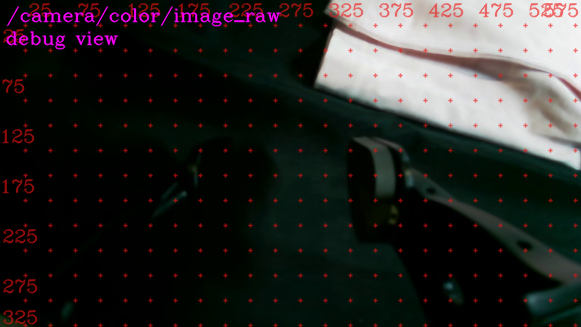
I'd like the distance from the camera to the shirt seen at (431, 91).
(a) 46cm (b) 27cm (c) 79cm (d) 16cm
(d) 16cm
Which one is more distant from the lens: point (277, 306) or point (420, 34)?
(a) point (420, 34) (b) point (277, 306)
(a) point (420, 34)
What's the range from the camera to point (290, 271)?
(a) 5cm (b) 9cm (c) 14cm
(c) 14cm
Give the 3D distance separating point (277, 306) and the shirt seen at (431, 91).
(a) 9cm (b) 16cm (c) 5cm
(b) 16cm
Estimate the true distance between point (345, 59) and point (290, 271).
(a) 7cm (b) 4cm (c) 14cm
(c) 14cm
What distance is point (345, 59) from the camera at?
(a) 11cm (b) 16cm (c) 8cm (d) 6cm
(b) 16cm
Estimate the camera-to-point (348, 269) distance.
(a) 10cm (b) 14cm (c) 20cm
(b) 14cm
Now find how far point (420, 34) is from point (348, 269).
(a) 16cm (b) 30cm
(a) 16cm
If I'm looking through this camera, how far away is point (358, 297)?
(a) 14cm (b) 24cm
(a) 14cm
